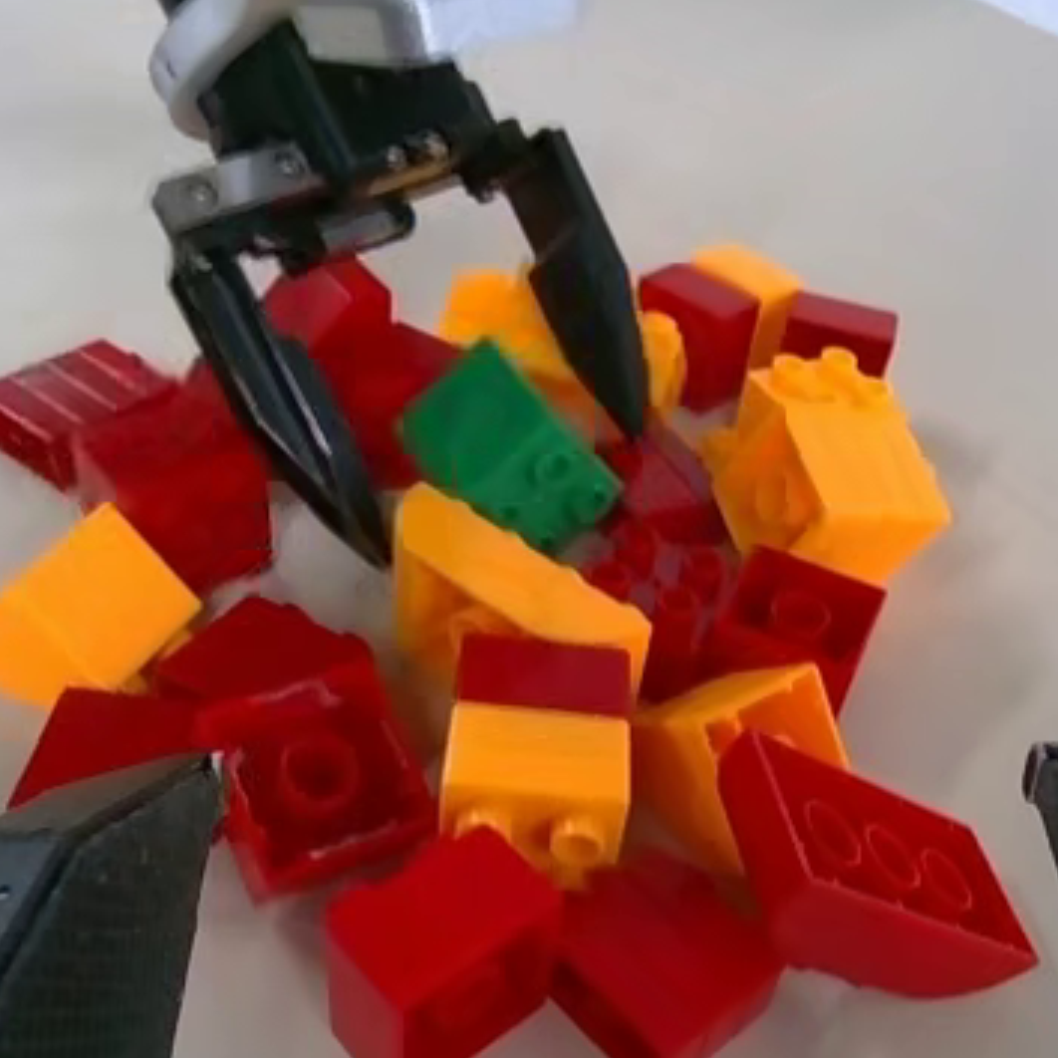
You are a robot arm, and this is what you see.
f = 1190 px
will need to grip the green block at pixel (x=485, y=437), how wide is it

26 millimetres

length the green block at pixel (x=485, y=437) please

42 millimetres

